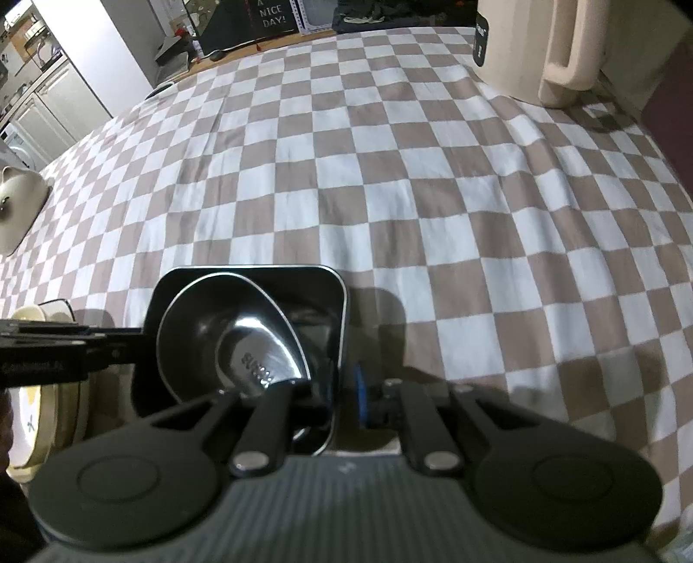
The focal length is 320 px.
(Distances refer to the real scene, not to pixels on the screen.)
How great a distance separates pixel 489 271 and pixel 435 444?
173mm

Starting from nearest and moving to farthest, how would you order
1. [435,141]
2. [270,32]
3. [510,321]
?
[510,321] → [435,141] → [270,32]

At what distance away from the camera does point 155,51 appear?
4.903 ft

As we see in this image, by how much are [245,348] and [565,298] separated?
21.4 cm

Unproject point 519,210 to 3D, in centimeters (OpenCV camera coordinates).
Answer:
(13.5, -6.6, 22.1)

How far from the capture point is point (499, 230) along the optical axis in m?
0.219

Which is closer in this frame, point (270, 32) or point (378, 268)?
point (378, 268)

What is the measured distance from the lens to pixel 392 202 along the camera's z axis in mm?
243

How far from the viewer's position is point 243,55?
5.071 ft

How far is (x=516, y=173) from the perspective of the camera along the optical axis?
0.235 metres

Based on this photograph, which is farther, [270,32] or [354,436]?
[270,32]

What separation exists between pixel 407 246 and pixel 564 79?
23.6cm

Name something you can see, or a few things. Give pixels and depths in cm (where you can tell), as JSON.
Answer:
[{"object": "black square dish", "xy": [260, 270]}, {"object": "cream electric jug", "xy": [532, 52], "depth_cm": 21.8}, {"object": "cream pot", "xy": [16, 207]}, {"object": "round steel bowl", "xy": [195, 341], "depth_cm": 17.3}]

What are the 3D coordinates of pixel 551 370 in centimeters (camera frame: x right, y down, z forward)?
(13.1, 4.9, 17.4)

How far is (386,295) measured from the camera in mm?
213

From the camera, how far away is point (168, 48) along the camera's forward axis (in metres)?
1.500

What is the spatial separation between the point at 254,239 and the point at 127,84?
2.337 meters

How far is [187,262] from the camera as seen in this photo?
0.260 meters
